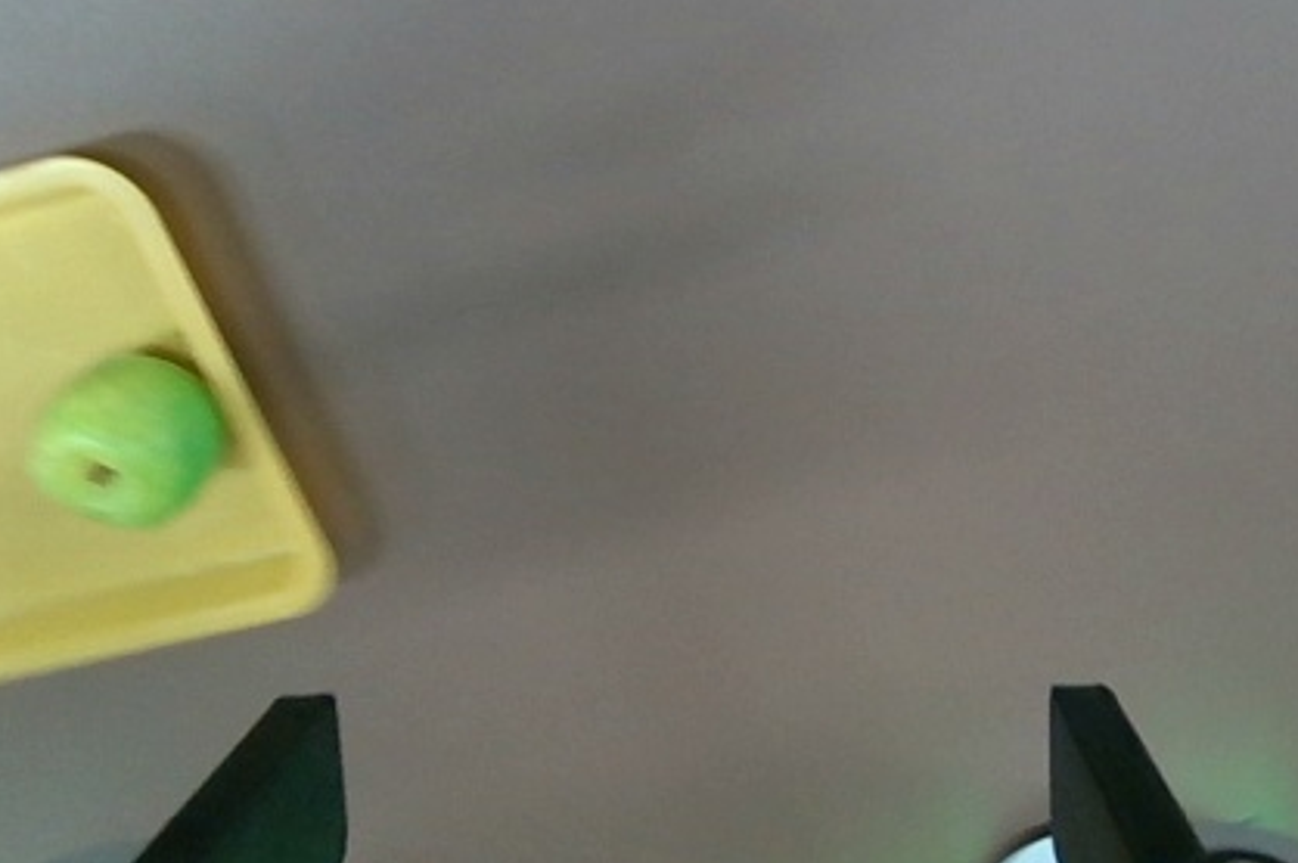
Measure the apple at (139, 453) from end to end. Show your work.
Real size ~ 7.5 cm
Endpoints: (71, 384), (187, 501)
Apparent size = sqrt((187 - 71)**2 + (501 - 384)**2) = 165 px
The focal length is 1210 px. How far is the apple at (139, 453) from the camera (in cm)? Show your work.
Distance from the camera = focal length * real size / apparent size = 1210 * 7.5 / 165 = 55.0 cm
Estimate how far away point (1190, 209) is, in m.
0.564
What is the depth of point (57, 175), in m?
0.540
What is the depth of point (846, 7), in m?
0.530
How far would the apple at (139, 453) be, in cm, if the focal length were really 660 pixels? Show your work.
Distance from the camera = focal length * real size / apparent size = 660 * 7.5 / 165 = 30.0 cm
